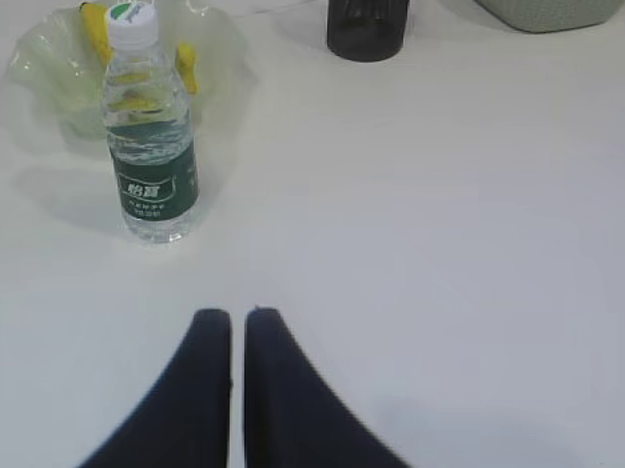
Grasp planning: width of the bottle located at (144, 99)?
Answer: approx. 5.5 cm
